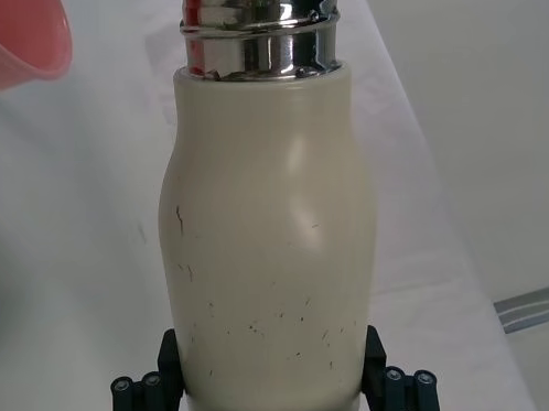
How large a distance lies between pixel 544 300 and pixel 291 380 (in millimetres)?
739

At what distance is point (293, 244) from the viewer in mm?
110

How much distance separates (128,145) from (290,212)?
330 millimetres

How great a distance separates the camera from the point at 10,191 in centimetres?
21.8

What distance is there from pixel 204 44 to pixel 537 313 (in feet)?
2.586

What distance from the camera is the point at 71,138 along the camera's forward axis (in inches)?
11.80

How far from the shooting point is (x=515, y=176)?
0.735 meters

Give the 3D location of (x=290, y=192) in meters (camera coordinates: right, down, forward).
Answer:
(0.004, -0.003, 0.108)

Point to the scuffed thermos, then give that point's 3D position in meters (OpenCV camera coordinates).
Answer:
(268, 261), at (-0.002, 0.014, 0.111)

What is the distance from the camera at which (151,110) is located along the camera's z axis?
0.512 metres

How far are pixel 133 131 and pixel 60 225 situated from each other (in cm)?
19.7

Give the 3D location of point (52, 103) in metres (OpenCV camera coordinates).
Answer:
(-0.153, -0.071, 0.290)

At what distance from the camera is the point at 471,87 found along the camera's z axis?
729mm

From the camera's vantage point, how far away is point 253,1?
97 millimetres

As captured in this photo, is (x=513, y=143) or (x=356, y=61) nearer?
(x=356, y=61)

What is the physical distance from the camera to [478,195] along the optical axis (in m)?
0.740

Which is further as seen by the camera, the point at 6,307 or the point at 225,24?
the point at 6,307

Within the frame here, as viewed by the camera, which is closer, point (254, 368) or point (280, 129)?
point (280, 129)
